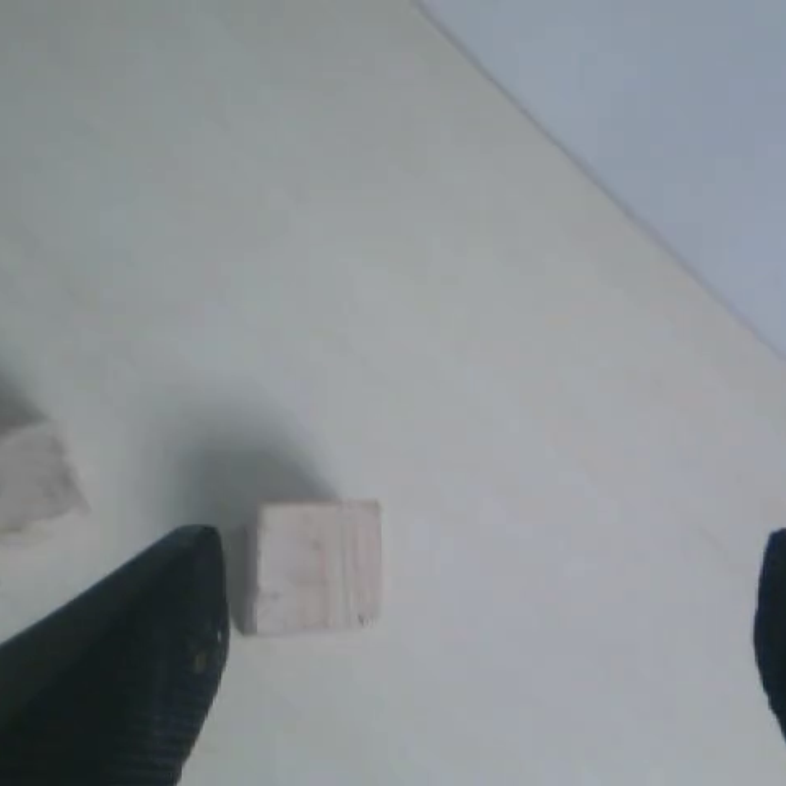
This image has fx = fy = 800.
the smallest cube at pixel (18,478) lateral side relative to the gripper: Left.
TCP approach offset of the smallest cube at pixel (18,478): 17.1 cm.
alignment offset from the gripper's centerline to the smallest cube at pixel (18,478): Left 17.4 cm / down 7.7 cm.
